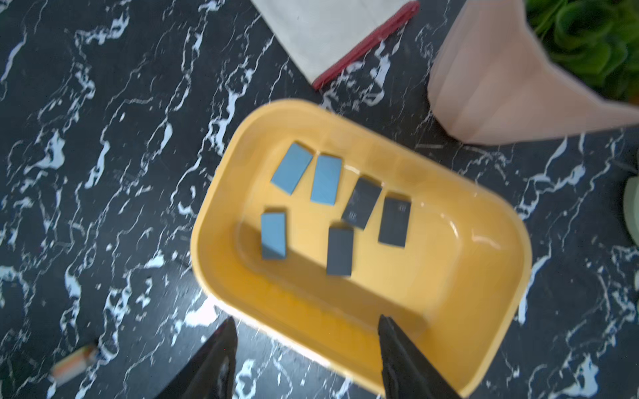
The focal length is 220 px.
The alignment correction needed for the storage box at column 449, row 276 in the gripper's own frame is 13.7 cm right and 7.5 cm down.
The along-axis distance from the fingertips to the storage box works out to 10.8 cm.
